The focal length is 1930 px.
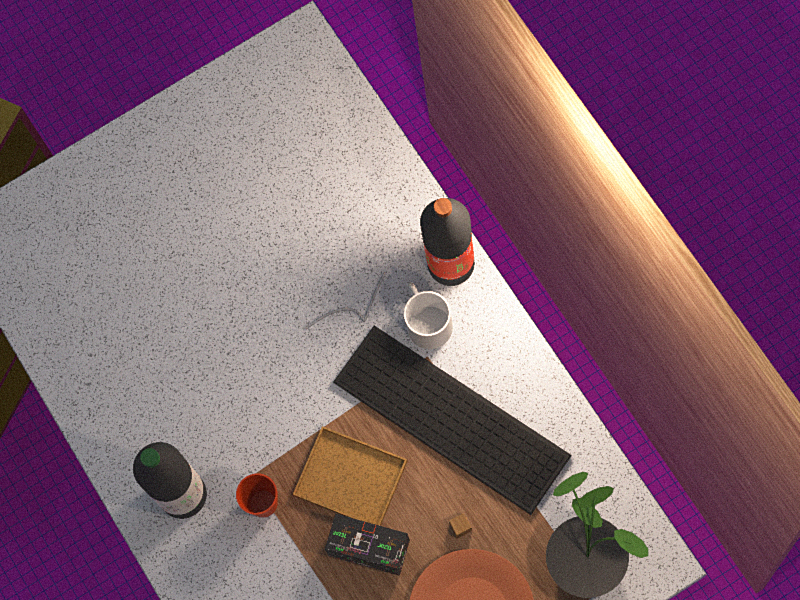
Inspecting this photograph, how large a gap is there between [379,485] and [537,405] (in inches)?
12.61

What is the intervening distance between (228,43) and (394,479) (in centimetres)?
167.8

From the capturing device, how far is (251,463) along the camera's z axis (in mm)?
3507

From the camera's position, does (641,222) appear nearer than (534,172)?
Yes

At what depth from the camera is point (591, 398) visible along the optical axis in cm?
445.5

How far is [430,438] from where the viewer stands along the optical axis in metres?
3.478

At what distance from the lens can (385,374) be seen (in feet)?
11.558

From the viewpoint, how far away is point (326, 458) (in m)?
3.495

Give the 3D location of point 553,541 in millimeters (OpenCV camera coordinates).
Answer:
(262, 412, 3296)

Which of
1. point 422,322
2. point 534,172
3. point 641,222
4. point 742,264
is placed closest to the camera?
point 641,222

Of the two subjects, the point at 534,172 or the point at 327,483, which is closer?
the point at 327,483

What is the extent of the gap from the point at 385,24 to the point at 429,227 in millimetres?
1534

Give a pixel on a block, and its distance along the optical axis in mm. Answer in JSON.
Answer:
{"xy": [460, 525], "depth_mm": 3414}

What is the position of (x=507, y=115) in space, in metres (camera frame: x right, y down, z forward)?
(0.213, -0.366, 3.836)

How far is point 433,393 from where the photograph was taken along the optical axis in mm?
3506

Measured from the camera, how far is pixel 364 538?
3378 mm

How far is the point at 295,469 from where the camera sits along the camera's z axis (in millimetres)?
3496

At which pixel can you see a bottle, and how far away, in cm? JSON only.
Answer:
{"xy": [169, 480], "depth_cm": 325.2}

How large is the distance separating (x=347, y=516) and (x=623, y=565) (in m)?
0.508
